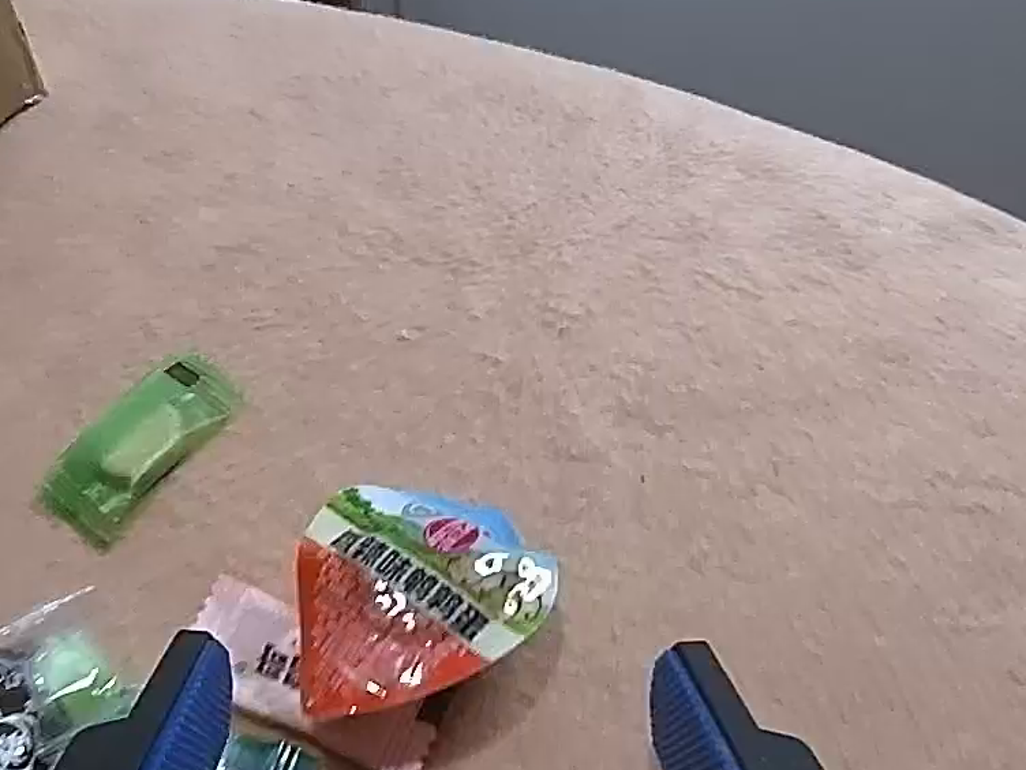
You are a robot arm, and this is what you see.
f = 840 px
In relation to the red egg snack pack seen at (414,589), is the green packet seen at (96,483) right or left in the image?
A. right
B. left
B
Would the red egg snack pack seen at (414,589) be too wide to fit between fingers spread 0.02 metres apart?
A. No
B. Yes
B
